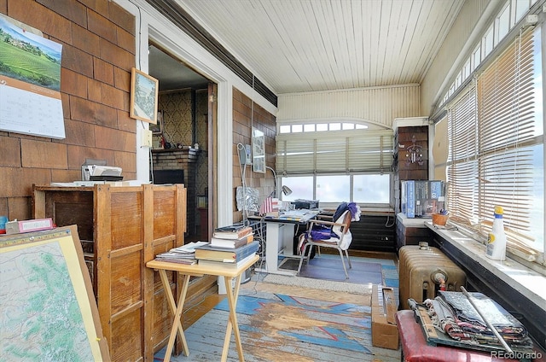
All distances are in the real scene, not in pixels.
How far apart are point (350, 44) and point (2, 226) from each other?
140 inches

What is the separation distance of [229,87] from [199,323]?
2.67 metres

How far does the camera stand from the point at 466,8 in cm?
241

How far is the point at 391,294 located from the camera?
8.59 ft

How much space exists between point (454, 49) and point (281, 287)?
3.15 meters

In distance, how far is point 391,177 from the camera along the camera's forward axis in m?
5.01

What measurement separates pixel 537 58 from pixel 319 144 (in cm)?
401

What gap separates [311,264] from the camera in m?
4.26

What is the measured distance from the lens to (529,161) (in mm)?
1467

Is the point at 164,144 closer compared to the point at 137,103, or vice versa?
the point at 137,103

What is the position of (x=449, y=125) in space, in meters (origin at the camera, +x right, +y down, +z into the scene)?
(2.00, -0.63, 3.12)

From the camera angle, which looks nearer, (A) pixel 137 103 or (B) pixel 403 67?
(A) pixel 137 103

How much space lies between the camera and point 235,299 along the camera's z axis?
5.96 feet

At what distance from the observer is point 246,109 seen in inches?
162

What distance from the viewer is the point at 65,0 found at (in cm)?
160

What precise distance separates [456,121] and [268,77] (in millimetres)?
2822

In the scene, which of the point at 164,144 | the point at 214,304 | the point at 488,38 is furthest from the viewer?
the point at 164,144

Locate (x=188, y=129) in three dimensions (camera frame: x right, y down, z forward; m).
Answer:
(-1.57, -0.96, 5.11)

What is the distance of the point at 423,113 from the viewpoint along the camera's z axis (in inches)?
175

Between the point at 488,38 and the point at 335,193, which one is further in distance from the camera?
the point at 335,193

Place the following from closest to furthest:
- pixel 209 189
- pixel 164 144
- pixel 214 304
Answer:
pixel 214 304
pixel 209 189
pixel 164 144

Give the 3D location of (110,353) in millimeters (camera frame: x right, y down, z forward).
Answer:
(-875, 930, 1481)

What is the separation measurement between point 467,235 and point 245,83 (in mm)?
3244
